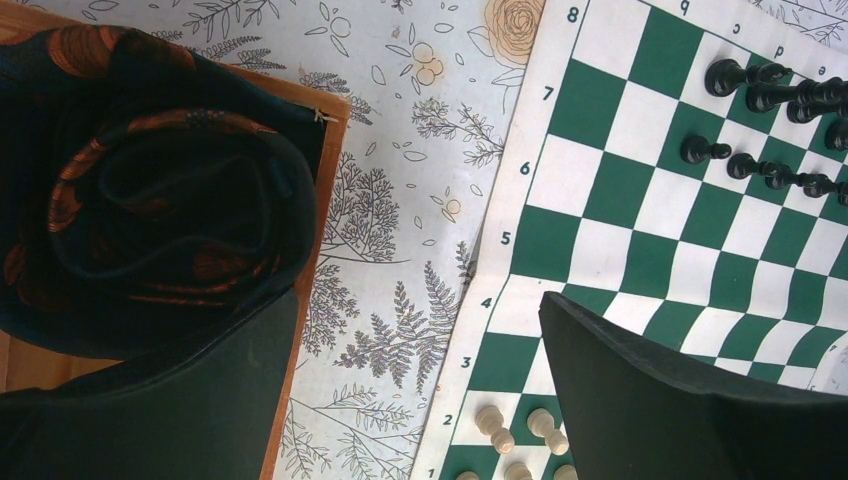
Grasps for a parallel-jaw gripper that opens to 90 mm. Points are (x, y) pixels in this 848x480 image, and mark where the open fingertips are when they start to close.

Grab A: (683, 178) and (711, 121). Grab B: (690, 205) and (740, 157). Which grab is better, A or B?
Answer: A

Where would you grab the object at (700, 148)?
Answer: [[684, 190], [712, 110]]

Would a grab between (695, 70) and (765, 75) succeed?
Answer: Yes

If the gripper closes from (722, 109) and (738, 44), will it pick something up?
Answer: Yes

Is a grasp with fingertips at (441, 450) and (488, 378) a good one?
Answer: No

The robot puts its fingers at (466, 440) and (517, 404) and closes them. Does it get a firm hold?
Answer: Yes

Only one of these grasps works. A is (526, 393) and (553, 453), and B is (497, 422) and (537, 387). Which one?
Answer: A

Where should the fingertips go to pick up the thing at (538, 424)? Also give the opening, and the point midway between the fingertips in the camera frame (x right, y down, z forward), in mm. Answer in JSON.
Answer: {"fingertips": [[513, 454], [566, 393]], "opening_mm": 49, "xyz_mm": [69, 109, 259]}

